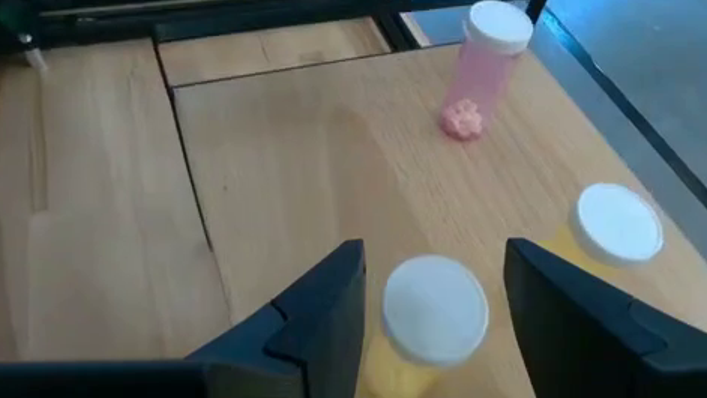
Depth of the pink bottle at pixel (x=476, y=69) from the viewer? Tell me briefly. Looking through the camera, the pink bottle at pixel (x=476, y=69) is about 198mm away.
Checking: how far is the point at (x=565, y=66) from my camera right now? Tell me briefly. The distance between the lens and the point at (x=565, y=66) is 1810mm.
does the point at (x=497, y=182) exceed 440mm in distance from the camera No
